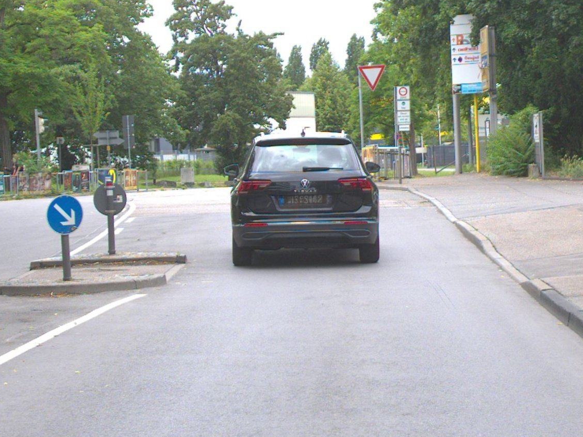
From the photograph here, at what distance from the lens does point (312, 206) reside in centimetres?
2060

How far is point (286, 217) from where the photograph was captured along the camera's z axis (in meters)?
20.5

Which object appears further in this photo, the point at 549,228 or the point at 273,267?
the point at 549,228

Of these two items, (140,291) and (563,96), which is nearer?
(140,291)

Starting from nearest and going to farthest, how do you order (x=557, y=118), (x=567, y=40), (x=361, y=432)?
1. (x=361, y=432)
2. (x=557, y=118)
3. (x=567, y=40)

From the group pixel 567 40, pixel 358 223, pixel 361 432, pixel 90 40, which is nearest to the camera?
pixel 361 432

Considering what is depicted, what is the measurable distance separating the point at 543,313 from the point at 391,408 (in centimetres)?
575

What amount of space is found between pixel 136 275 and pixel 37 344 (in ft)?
21.2

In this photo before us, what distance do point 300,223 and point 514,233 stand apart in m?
5.20

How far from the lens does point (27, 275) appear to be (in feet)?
70.7

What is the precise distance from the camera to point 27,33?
248ft

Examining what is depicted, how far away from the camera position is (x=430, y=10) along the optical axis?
6284 cm

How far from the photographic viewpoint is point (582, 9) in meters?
42.1

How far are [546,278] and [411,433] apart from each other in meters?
9.59

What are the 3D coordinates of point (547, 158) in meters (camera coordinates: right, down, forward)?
(6.45, -1.51, 44.48)

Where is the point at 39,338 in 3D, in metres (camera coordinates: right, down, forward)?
(-2.06, 0.98, 14.47)

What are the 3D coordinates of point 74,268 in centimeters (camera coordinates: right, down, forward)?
(-268, 62, 2184)

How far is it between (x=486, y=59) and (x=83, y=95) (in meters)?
23.6

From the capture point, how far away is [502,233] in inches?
980

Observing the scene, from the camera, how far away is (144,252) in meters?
24.9

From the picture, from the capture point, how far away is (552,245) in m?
22.7

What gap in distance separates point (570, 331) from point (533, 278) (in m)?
4.58

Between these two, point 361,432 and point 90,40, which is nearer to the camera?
point 361,432
